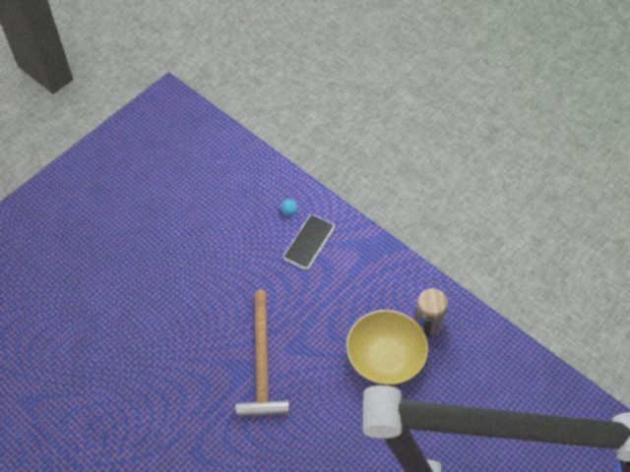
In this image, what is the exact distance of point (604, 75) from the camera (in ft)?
11.68

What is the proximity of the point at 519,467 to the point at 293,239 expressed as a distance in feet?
2.37

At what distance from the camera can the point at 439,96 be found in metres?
3.50

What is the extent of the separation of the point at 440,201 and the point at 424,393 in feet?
4.49

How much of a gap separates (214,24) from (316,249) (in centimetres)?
182.0

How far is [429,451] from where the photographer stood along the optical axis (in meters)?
1.91

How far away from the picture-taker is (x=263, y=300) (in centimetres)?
206.7

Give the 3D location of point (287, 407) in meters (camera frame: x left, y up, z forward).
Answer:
(0.057, -0.361, 1.931)

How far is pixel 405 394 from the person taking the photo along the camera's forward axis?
197.5 cm

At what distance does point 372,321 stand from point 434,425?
0.60 metres

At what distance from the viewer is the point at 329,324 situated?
2061 mm

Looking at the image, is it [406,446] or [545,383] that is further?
[545,383]

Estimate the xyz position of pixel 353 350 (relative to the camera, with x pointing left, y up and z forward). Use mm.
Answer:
(-85, -250, 2003)

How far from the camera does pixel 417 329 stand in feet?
6.60

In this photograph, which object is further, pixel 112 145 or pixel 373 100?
pixel 373 100

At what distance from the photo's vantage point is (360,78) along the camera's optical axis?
3546 mm

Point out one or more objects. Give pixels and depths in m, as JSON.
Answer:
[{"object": "jar", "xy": [430, 311], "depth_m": 1.962}, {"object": "bowl", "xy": [387, 347], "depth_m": 2.028}]
